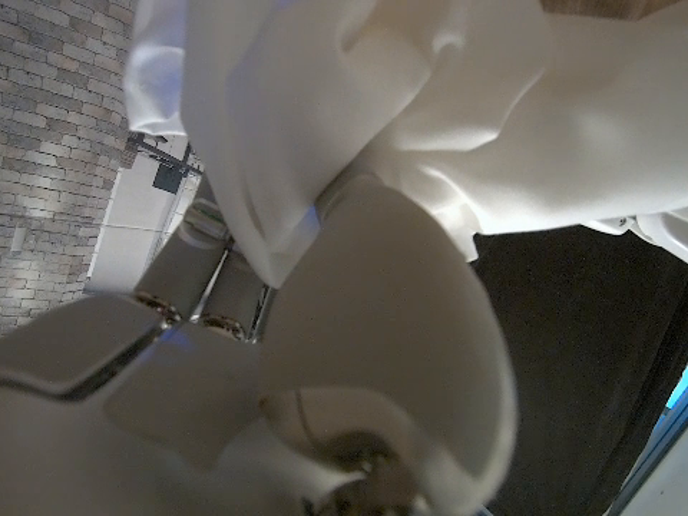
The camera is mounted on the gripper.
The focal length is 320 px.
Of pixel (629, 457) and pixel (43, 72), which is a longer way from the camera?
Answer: pixel (629, 457)
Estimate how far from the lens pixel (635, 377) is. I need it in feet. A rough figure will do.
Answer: 5
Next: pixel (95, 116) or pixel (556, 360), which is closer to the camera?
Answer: pixel (95, 116)
